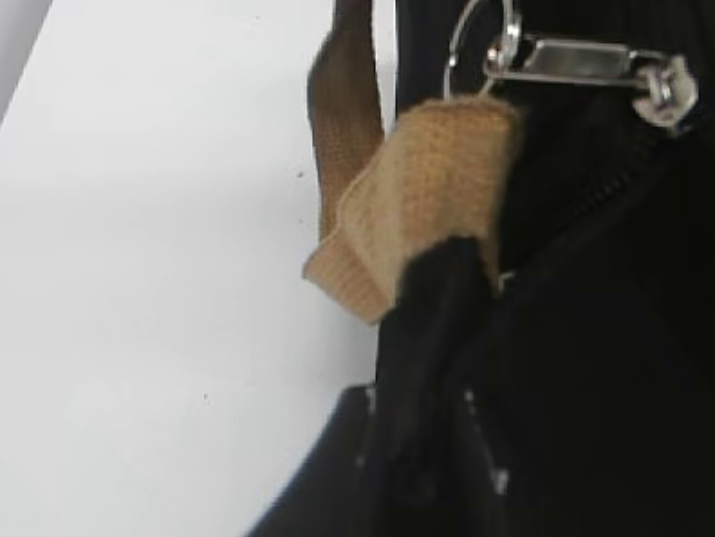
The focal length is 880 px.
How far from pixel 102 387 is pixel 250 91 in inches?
4.54

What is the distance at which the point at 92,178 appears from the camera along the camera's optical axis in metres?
0.326

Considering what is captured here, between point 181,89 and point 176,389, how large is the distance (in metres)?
0.117

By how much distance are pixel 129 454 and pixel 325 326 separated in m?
0.069

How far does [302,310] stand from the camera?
279 millimetres

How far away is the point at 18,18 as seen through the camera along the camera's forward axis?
0.385m

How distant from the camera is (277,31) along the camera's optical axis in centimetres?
33.1

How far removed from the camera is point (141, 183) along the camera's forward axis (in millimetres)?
319

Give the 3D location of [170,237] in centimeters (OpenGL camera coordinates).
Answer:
(-6.3, 1.1, -30.5)

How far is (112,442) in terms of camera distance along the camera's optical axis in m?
0.277

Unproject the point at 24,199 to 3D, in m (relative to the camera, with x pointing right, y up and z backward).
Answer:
(-0.121, 0.025, -0.330)

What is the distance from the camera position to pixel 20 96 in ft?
1.157

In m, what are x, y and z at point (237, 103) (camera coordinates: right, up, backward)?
(-0.043, 0.060, -0.322)

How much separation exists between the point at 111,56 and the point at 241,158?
8.1 centimetres

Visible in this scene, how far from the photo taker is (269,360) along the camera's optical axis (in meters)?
0.275

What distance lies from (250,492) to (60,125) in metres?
0.165

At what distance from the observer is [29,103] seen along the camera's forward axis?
13.79 inches

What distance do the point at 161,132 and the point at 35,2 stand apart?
115 mm
